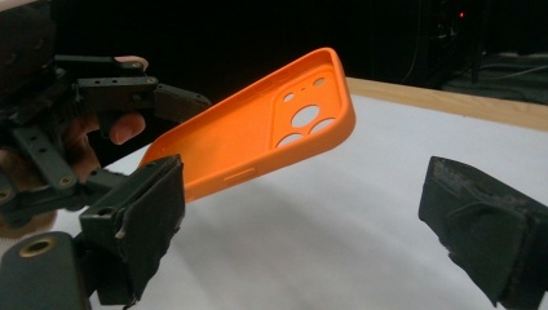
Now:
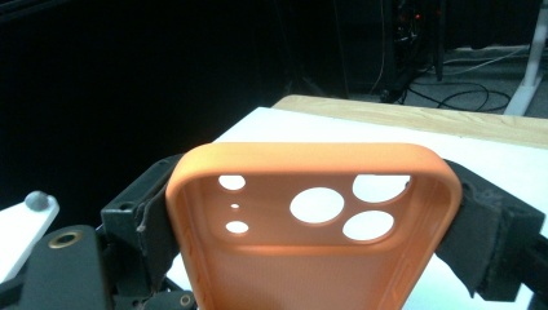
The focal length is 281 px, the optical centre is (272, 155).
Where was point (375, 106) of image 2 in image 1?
[387, 86]
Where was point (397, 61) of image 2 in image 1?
[431, 59]
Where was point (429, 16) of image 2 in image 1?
[474, 15]
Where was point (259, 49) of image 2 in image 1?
[289, 33]
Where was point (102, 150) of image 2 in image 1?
hidden
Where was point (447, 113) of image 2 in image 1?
[459, 96]
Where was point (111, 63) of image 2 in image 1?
[143, 29]
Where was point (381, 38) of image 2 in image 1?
[416, 32]
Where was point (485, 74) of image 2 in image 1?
[527, 82]
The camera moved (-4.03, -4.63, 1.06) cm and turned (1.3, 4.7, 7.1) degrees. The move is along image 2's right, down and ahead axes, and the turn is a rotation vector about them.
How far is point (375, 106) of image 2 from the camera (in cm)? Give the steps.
In image 1: (387, 86)
Lens distortion: small
Corrected for the turn = (387, 86) rotated by (-1.3, -4.7, -7.1) degrees = (352, 83)
Parallax in x = 352 - 375 = -23 px
Pixels from centre = 352 - 272 = 80 px
Depth = (focal length * move right - pixels from centre * move ahead) / parallax = (281 * (-4.03) - 80 * 1.06) / (-23) = (-1132.43 - 84.8) / (-23) = -1217.23 / (-23) = 52.9 cm
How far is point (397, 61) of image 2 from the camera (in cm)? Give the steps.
In image 1: (431, 59)
Lens distortion: small
Corrected for the turn = (431, 59) rotated by (-1.3, -4.7, -7.1) degrees = (389, 53)
Parallax in x = 389 - 397 = -8 px, too small to triangulate
Depth by eye ~ 156.4 cm
